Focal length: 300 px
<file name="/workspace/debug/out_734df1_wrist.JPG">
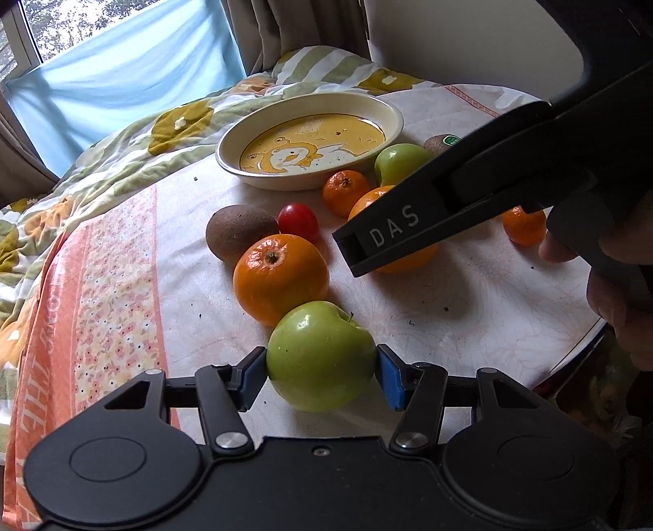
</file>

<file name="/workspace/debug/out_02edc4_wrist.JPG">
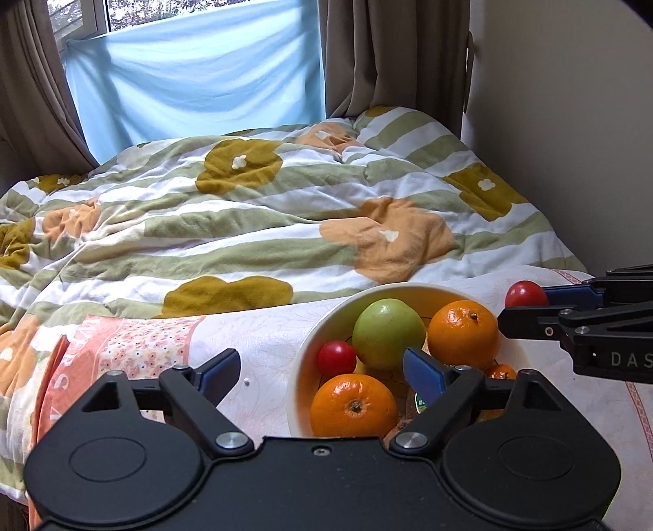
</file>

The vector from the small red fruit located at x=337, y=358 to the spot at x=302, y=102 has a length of fifty-two inches.
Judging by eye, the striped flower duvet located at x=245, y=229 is twenty-six inches from the camera.
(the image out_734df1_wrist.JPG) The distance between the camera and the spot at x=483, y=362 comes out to six inches.
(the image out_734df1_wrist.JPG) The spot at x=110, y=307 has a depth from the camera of nine inches.
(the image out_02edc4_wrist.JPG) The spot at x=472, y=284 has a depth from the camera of twelve inches.
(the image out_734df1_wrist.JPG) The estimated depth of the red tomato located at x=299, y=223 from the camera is nine inches.
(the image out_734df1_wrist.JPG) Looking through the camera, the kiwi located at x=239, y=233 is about eight inches away.
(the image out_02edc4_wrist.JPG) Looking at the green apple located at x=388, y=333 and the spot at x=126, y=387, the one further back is the green apple located at x=388, y=333.
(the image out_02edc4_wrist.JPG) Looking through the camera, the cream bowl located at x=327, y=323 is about nine inches away.
